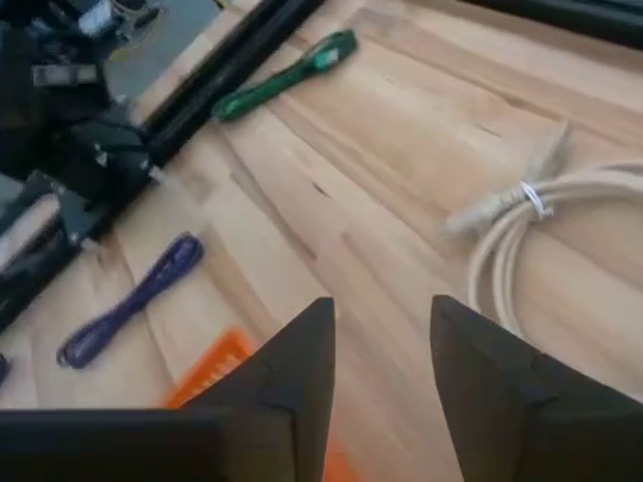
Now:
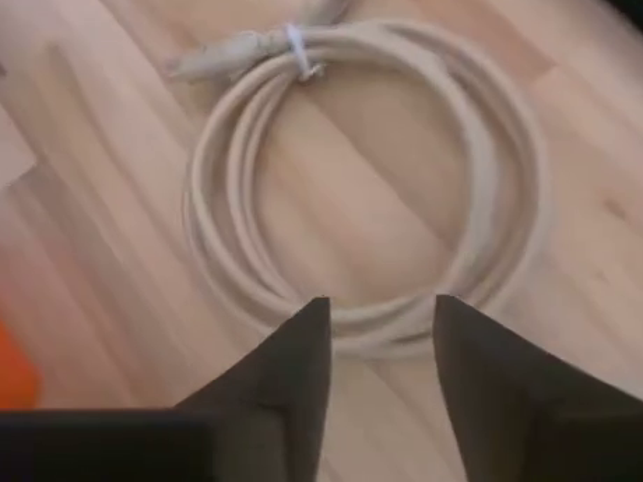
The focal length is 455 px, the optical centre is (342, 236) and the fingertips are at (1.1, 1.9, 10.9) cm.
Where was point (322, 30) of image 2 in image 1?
[548, 181]
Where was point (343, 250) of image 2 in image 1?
[612, 355]
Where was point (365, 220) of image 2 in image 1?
[626, 325]
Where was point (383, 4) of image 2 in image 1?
[592, 152]
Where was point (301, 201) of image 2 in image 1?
[560, 317]
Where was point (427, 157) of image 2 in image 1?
out of view
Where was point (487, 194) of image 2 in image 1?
out of view
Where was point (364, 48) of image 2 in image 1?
[590, 186]
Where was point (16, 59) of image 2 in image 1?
[322, 247]
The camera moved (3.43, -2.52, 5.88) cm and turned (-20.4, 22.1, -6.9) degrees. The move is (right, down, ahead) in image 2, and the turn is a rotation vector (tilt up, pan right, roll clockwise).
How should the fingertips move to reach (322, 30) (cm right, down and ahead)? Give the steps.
Match in image 1: (548, 181)
Lens distortion: small
With the camera's turn undone = (548, 181) rotated by (20.4, -22.1, 6.9) degrees = (384, 31)
Disparity in x = 384 - 322 = 62 px
Pixels from centre = 384 - 342 = 42 px
Depth = (focal length × move right - pixels from centre × move ahead) / disparity = (455 × 3.43 - 42 × 5.88) / 62 = (1560.65 - 246.96) / 62 = 1313.69 / 62 = 21.2 cm
Right of the camera ≈ -1.0 cm
Down from the camera ≈ -9.7 cm
From the fingertips = (right, down, depth) - fingertips = (-1.0, -9.7, 21.2) - (1.1, 1.9, 10.9) = (-2.1, -11.6, 10.3) cm
Would closing now pinch that exact spot? no
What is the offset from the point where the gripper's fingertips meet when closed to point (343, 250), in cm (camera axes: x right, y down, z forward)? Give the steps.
Match in image 1: (612, 355)
Lens distortion: small
With the camera's turn undone = (612, 355) rotated by (20.4, -22.1, 6.9) degrees = (401, 201)
Disparity in x = 401 - 343 = 58 px
Pixels from centre = 401 - 342 = 59 px
Depth = (focal length × move right - pixels from centre × move ahead) / disparity = (455 × 3.43 - 59 × 5.88) / 58 = (1560.65 - 346.92) / 58 = 1213.73 / 58 = 20.9 cm
Right of the camera = (x - centre x) × depth / focal length = (343 - 342) × 20.9 / 455 = 0.0 cm
Down from the camera = (y - centre y) × depth / focal length = (250 - 236) × 20.9 / 455 = 0.6 cm
From the fingertips = (right, down, depth) - fingertips = (0.0, 0.6, 20.9) - (1.1, 1.9, 10.9) = (-1.1, -1.3, 10.0) cm
Would closing now pinch that exact spot? no
